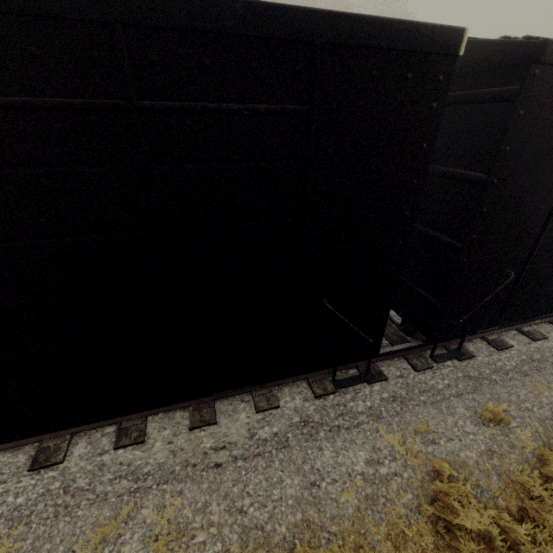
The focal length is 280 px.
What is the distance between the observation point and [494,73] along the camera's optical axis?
2979mm

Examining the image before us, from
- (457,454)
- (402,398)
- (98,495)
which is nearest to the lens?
(98,495)

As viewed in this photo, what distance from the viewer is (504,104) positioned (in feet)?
9.62

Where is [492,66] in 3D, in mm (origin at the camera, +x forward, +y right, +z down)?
(2938, 2300, -2226)

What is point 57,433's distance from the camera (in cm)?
407

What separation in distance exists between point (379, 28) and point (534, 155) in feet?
8.07

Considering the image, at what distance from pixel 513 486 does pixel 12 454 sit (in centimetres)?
716

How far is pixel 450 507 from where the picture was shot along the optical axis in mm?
3592

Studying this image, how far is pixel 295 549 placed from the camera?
10.8 ft

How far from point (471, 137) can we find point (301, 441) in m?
4.71

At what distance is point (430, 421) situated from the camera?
456 centimetres

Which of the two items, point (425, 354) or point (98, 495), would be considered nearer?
point (98, 495)

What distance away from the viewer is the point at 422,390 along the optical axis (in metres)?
4.97

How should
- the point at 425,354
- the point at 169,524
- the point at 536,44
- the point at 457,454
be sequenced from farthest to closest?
the point at 425,354 → the point at 457,454 → the point at 169,524 → the point at 536,44

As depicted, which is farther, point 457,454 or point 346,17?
point 457,454

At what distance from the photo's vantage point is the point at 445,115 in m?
3.60

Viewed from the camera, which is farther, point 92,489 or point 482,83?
point 92,489

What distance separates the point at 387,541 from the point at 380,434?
1251mm

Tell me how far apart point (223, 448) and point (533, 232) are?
17.5ft

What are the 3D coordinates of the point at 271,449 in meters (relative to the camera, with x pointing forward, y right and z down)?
(4.12, -0.07, 2.58)

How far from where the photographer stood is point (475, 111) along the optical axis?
10.6 feet

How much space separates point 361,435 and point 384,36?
4.89 metres

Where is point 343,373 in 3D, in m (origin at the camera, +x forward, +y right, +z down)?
(5.21, 1.26, 1.83)
